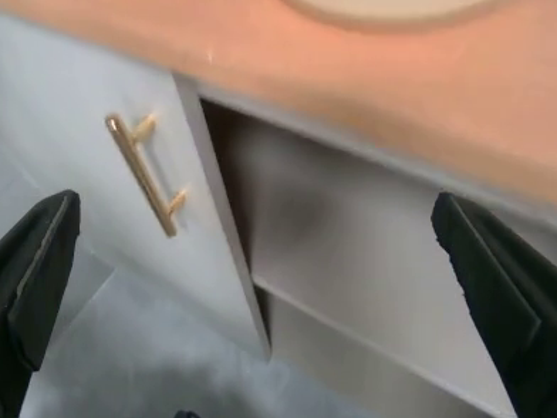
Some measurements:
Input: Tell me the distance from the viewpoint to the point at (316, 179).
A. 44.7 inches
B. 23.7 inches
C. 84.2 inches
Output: B.
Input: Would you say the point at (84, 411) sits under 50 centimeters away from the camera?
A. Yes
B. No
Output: B.
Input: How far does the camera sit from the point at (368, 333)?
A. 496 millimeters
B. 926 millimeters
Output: A.
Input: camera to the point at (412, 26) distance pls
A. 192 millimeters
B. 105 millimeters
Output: A.
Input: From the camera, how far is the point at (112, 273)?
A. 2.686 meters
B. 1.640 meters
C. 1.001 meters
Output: C.
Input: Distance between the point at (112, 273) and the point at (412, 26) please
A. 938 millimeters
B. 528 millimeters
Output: A.
